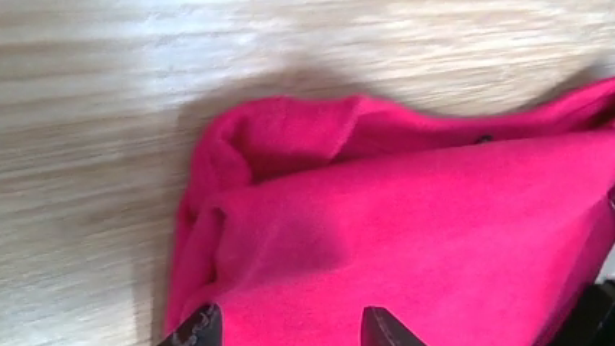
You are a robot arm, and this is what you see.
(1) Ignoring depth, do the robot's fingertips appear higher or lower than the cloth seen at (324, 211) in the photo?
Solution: lower
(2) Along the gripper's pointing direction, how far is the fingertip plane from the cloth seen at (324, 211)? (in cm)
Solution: 2.1 centimetres
